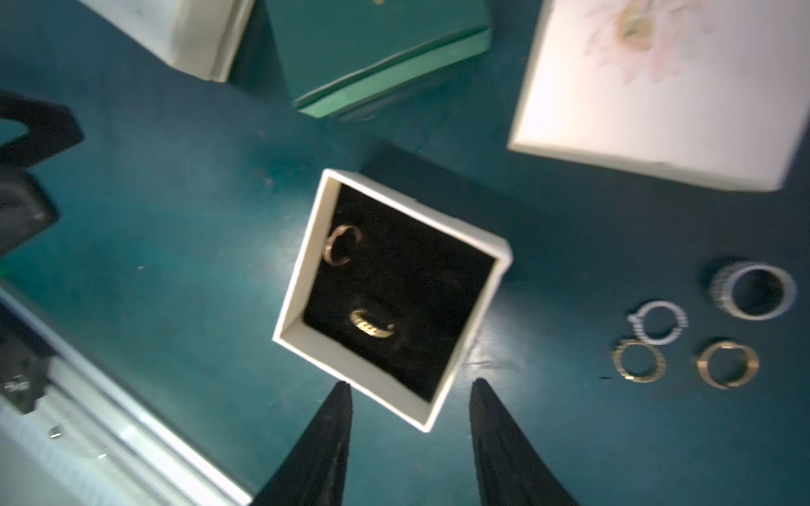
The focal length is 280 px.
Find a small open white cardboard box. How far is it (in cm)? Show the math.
Position in the image: (303, 262)
Edge pixels: (297, 257), (474, 340)
Size in the image = √((474 − 297)² + (340 − 257)²) = 195 px
Actual size ≈ 8.8 cm
Distance from the camera = focal length × actual size / size in the image = 280 × 8.8 / 195 = 12.6 cm
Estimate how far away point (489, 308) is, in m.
0.147
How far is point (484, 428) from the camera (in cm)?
8.0
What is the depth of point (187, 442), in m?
0.215
